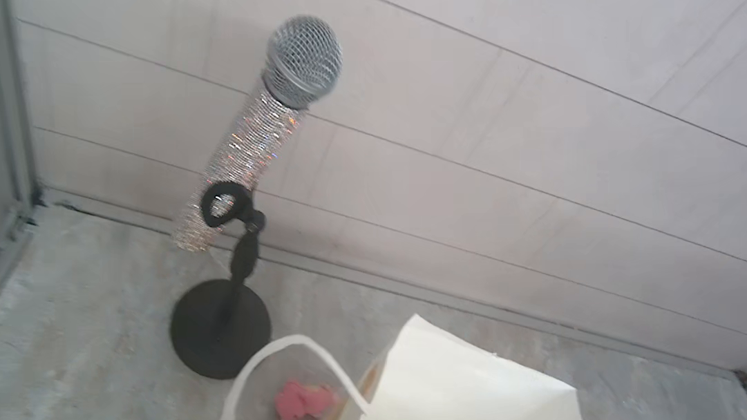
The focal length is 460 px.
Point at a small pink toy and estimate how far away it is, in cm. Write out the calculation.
Location: (298, 401)
Opposite edges: (275, 406), (332, 391)
Apparent size = √((332 − 275)² + (406 − 391)²) = 59 px
Physical size ≈ 6.2 cm
Depth = focal length × physical size / apparent size = 460 × 6.2 / 59 = 48.3 cm
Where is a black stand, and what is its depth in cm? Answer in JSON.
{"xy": [220, 315], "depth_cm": 50.9}
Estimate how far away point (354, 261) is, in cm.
65.5
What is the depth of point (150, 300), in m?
0.515
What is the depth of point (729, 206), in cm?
55.1
